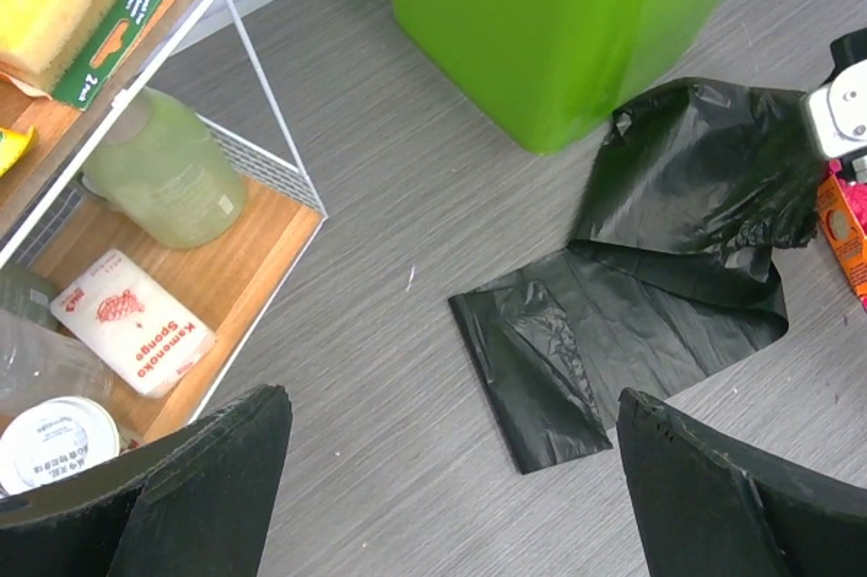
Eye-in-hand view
If the robot grabbed at the view's centre and missed the bag at (638, 299), which way should the next attempt move, left or right?
Answer:
Right.
Rotating the image by a full turn, which half holds the bag at (638, 299), left or right?
Answer:
Right.
